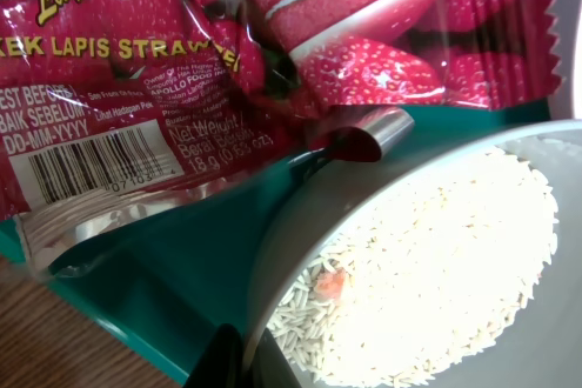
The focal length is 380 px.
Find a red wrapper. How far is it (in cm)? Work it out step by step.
Location: (385, 48)
Endpoints: (287, 52), (550, 52)
Size in the image = 550 - 287 = 263 px
Physical size ≈ 4.0 cm
Depth = focal length · physical size / size in the image = 380 · 4.0 / 263 = 5.8 cm
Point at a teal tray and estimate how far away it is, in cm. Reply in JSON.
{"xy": [165, 289], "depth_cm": 12.0}
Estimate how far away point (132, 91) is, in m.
0.08
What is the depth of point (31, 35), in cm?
7.6
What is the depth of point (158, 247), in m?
0.12
